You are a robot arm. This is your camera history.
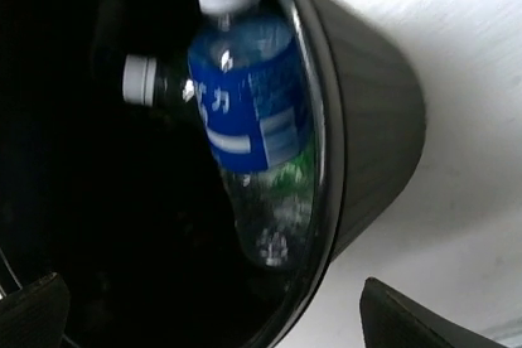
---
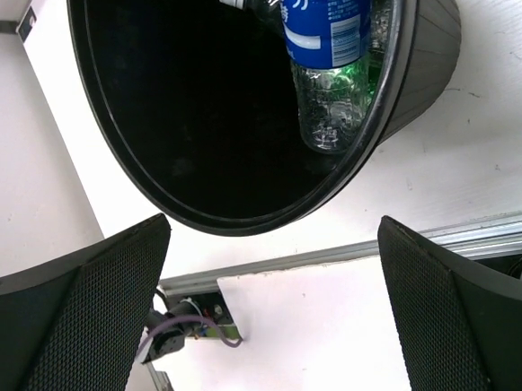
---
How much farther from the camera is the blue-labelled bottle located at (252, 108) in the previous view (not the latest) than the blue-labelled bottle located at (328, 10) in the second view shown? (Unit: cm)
4.3 centimetres
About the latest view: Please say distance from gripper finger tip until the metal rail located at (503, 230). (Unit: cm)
32.4 centimetres
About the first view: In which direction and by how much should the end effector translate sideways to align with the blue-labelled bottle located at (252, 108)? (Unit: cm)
right 1.6 centimetres
